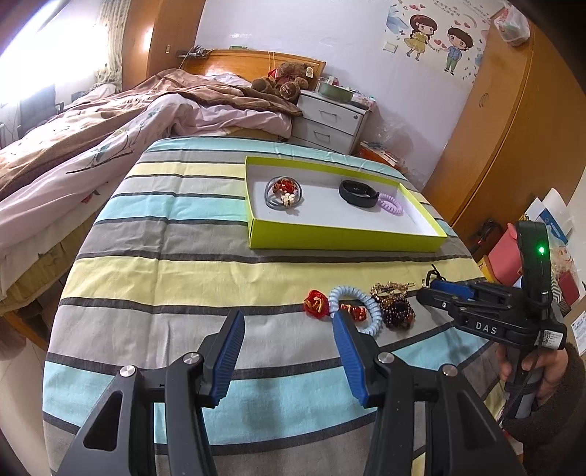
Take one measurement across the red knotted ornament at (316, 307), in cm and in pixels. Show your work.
Actual span: about 2.0 cm
Edges: (311, 316), (324, 294)
Span in pixels = sqrt((324 - 311)^2 + (316 - 294)^2) = 26 px
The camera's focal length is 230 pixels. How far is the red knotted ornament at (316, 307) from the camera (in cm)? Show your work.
Distance from the camera = focal length * actual span / span in pixels = 230 * 2.0 / 26 = 17.7 cm
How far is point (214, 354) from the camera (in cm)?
7.8
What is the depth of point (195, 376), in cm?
6.8
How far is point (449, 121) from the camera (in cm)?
110.6
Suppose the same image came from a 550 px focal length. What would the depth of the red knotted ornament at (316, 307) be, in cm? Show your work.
Distance from the camera = focal length * actual span / span in pixels = 550 * 2.0 / 26 = 42.3 cm
